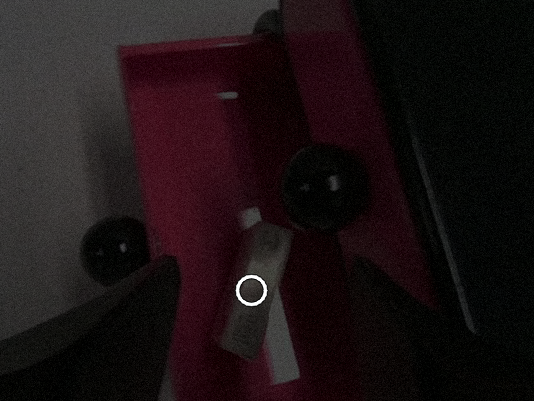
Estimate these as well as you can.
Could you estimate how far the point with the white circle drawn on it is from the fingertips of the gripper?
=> It measures 5.2 centimetres.
